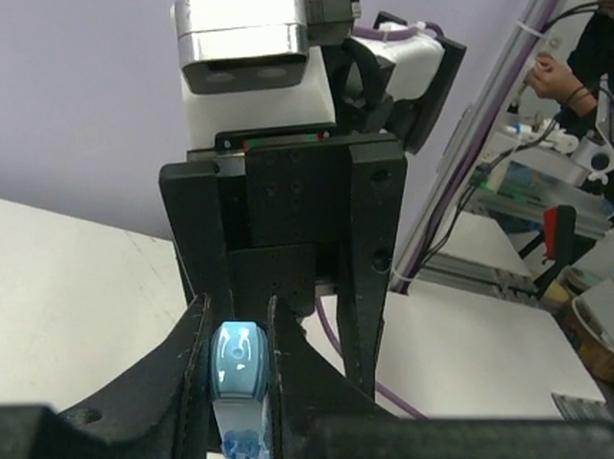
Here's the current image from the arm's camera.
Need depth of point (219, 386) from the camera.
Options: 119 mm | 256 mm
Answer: 119 mm
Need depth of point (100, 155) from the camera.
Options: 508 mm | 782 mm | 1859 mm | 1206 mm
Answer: 782 mm
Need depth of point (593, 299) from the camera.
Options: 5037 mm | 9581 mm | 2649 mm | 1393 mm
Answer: 2649 mm
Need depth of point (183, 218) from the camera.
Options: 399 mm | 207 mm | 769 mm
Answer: 207 mm
